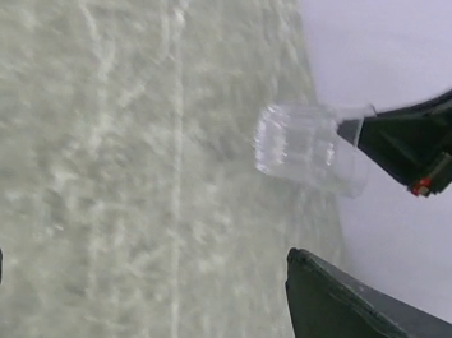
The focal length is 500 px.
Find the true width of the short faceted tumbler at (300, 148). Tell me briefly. 105mm, roughly.
